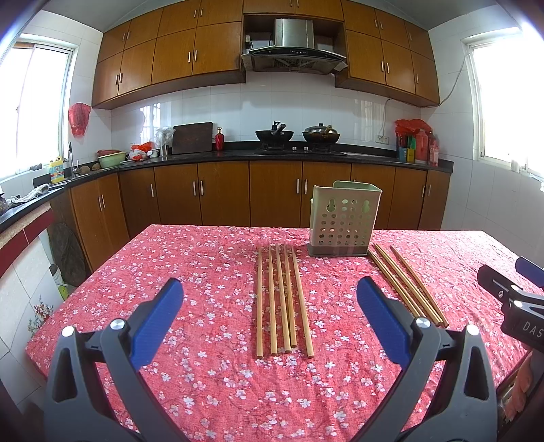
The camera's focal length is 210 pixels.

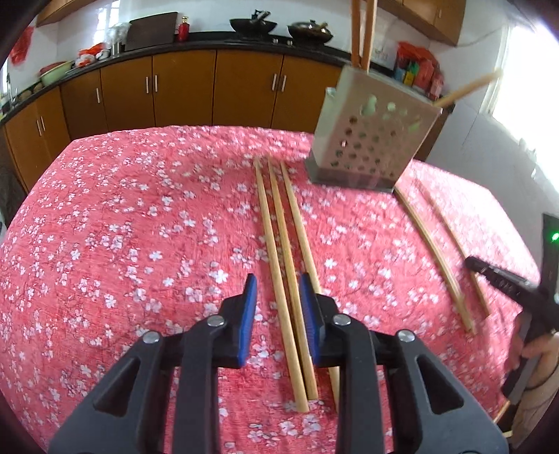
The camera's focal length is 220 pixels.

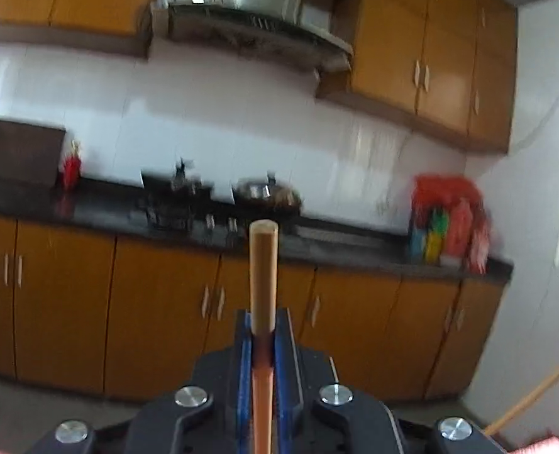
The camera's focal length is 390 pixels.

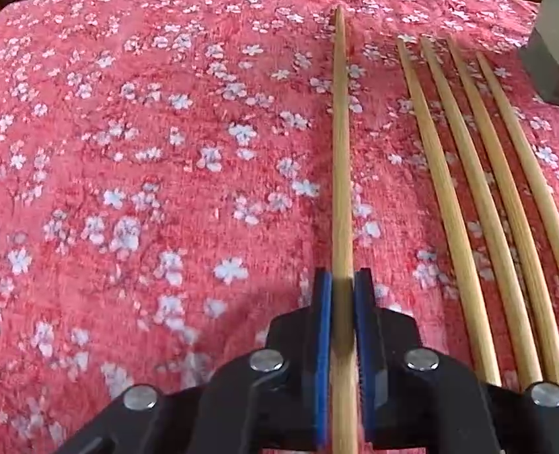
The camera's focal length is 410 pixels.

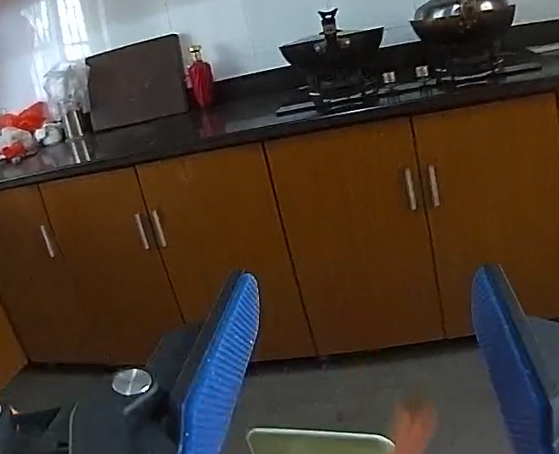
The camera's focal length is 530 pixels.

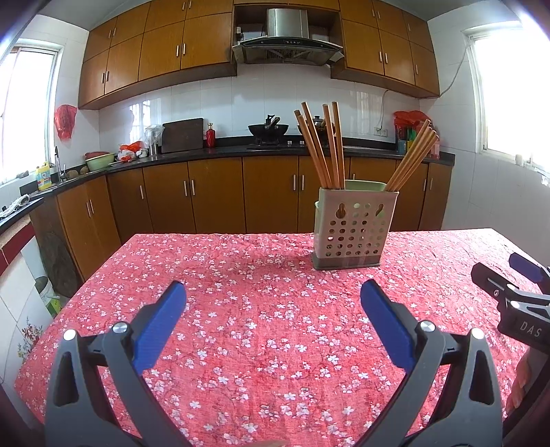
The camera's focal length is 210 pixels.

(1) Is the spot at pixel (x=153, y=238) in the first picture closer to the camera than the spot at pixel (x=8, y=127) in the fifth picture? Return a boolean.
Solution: true
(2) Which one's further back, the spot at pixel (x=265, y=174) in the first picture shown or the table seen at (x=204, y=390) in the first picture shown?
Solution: spot at pixel (x=265, y=174) in the first picture shown
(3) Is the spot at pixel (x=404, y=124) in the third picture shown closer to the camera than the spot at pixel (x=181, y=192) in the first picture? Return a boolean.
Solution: false
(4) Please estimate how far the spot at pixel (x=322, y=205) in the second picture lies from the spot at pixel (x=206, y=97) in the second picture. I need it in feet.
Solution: 4.0
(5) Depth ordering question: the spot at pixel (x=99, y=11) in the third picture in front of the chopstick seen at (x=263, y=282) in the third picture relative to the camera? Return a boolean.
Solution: false
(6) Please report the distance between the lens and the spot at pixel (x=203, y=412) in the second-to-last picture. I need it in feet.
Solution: 0.3
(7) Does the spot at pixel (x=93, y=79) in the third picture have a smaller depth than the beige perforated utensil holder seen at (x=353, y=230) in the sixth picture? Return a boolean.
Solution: false
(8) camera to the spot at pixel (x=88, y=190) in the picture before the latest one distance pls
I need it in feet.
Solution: 4.9
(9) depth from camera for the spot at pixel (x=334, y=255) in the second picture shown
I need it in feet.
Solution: 0.6
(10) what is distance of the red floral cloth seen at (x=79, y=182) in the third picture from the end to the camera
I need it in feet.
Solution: 0.5
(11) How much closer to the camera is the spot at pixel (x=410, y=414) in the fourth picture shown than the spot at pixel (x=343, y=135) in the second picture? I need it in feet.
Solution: 0.4
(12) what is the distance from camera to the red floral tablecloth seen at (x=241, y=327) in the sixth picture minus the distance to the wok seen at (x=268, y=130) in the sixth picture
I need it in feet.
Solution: -3.9
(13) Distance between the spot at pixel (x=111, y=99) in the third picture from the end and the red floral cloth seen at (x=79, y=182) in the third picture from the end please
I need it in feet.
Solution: 0.2
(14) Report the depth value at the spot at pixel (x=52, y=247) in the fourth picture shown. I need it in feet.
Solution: 0.5
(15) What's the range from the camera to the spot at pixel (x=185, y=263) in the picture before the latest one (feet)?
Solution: 5.0
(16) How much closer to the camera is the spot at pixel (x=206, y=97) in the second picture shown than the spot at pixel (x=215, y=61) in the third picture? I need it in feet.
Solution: 2.4
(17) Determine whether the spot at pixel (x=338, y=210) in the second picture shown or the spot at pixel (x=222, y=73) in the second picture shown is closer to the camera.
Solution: spot at pixel (x=338, y=210) in the second picture shown
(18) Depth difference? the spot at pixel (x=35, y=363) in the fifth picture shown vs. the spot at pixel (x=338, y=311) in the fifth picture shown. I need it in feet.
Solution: 1.2
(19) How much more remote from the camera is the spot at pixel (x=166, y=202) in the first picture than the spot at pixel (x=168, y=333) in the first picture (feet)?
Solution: 4.3
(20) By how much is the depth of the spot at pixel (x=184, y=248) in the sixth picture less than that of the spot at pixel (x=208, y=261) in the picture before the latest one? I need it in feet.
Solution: 3.6
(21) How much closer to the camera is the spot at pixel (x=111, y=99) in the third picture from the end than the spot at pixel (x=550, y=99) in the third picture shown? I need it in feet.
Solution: 4.9
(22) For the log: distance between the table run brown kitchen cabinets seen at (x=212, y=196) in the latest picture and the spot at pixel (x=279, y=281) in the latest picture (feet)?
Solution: 4.0
